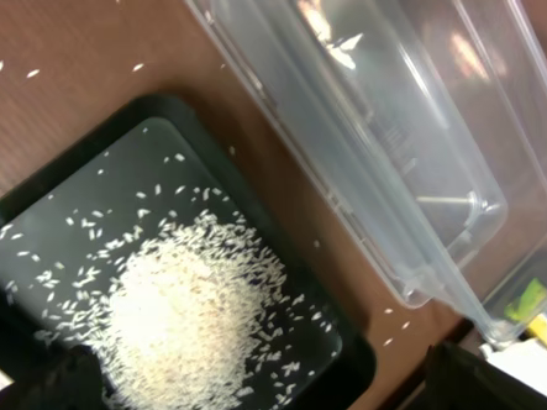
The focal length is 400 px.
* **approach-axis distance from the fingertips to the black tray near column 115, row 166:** 7.7 in
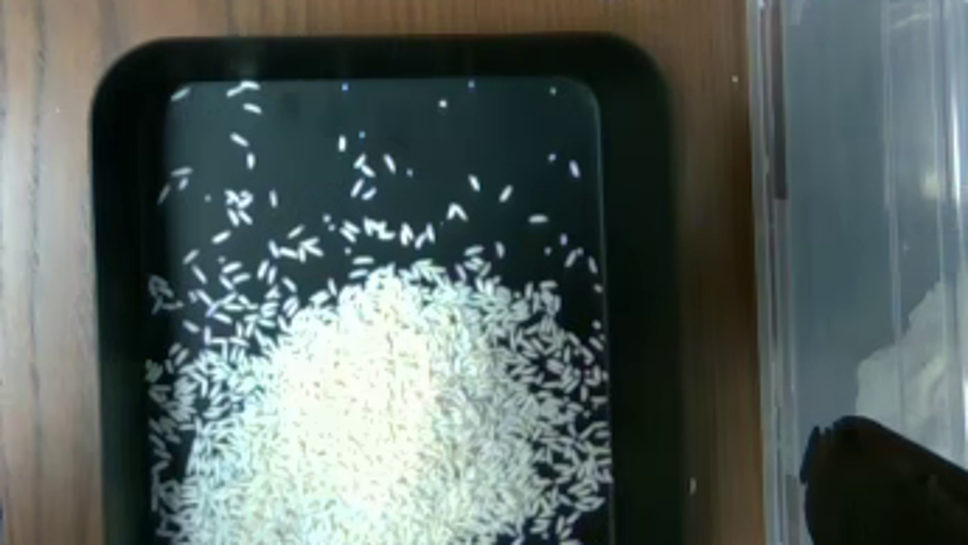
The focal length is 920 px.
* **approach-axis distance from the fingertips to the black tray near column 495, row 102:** 9.4 in
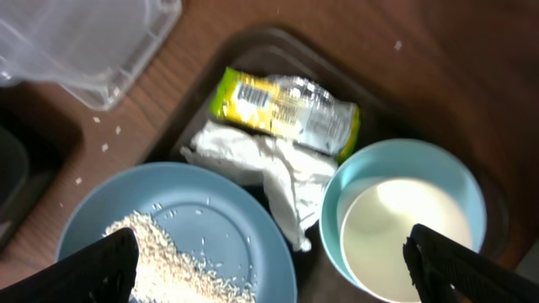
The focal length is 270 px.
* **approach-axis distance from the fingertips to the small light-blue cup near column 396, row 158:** 4.4 in
